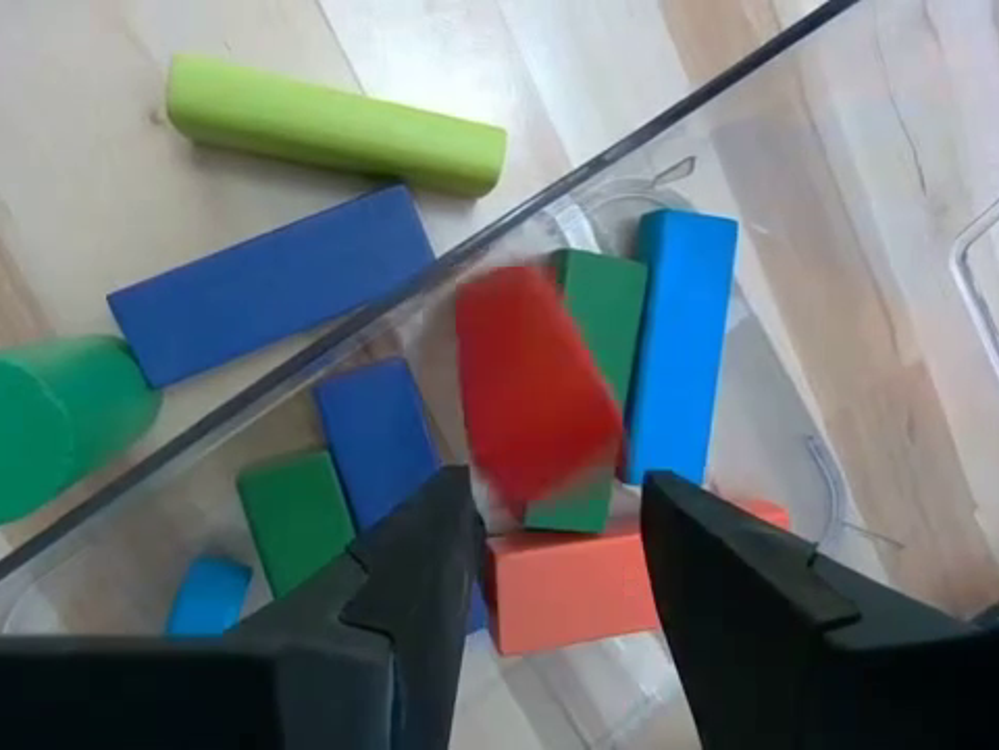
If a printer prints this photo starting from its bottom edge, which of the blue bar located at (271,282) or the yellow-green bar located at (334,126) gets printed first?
the blue bar
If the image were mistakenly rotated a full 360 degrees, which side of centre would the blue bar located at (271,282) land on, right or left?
left
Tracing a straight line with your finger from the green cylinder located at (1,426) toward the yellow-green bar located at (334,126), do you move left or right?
right
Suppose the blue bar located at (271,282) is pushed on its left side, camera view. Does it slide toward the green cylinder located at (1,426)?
no
